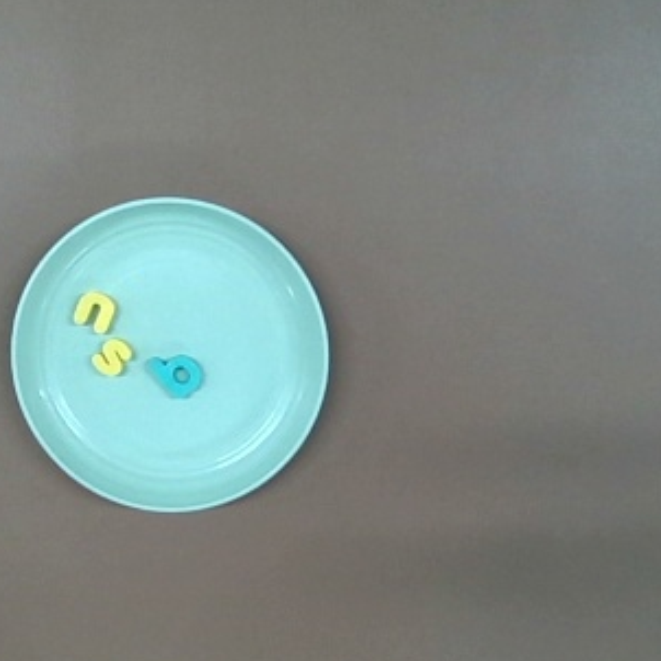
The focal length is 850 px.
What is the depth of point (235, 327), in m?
0.543
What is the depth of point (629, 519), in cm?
57.4
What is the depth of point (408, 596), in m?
0.587
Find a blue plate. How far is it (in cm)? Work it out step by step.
Pixel: (202, 287)
Opposite edges: (12, 355), (327, 355)
Span in the image = 327 − 12 = 315 px
Actual span ≈ 19.7 cm
Depth = focal length × actual span / span in the image = 850 × 19.7 / 315 = 53.2 cm
